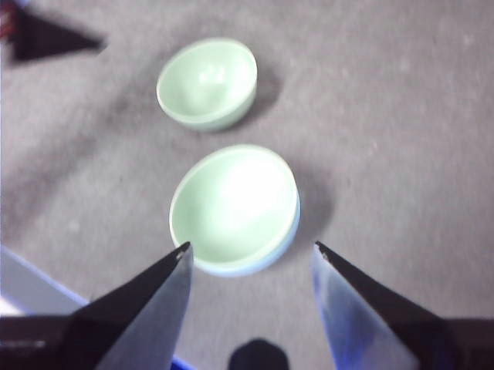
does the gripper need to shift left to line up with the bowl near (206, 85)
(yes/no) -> yes
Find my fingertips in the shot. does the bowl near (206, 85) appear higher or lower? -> higher
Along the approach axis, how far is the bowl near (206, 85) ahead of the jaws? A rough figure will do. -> approx. 40 centimetres
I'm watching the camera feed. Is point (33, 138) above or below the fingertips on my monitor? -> above
